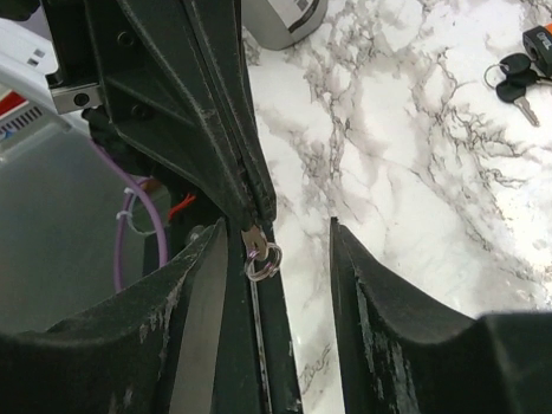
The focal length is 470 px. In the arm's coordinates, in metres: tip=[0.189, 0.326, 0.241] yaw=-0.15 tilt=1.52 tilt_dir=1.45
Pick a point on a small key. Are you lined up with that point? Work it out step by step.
Small key: pixel (510, 92)
Going straight down, the gripper lands at: (438, 382)
Gap right in the image ≈ 0.106 m
Gap up in the image ≈ 0.218 m
Image right, in the arm's axes = (cos(yaw), sin(yaw)) = (cos(-0.15), sin(-0.15)) = (0.989, -0.149)
Image up, in the arm's axes = (-sin(yaw), cos(yaw)) = (0.149, 0.989)
Move = gap right × image right + gap up × image up = 0.106 × (0.989, -0.149) + 0.218 × (0.149, 0.989) = (0.137, 0.200) m
Goal = tip + move = (0.189, 0.326) + (0.137, 0.200) = (0.326, 0.526) m
Length of the move = √(0.137² + 0.200²) = 0.242 m
Lined up (within 0.02 m)? 0.242 ≥ 0.02, so no
